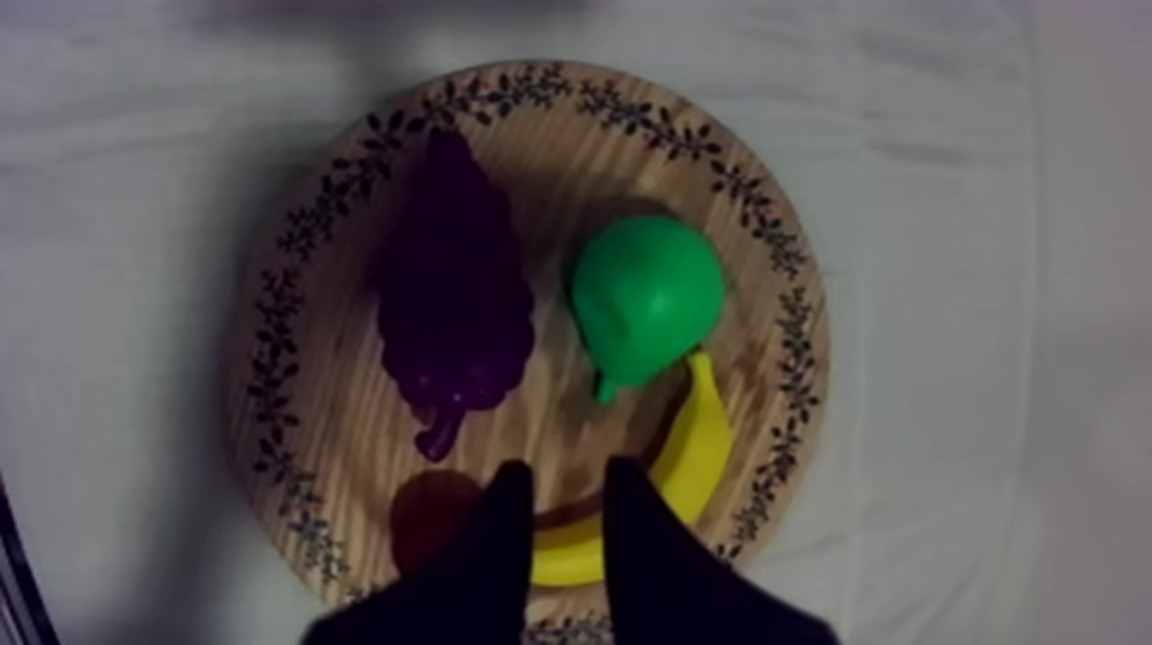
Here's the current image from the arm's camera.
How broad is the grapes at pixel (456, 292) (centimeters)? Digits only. 6
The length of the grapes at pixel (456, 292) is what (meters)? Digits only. 0.11
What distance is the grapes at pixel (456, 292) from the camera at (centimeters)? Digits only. 25
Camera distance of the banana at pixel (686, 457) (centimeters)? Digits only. 31
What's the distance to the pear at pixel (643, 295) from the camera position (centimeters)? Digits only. 26
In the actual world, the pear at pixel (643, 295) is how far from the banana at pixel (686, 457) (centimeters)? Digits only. 9
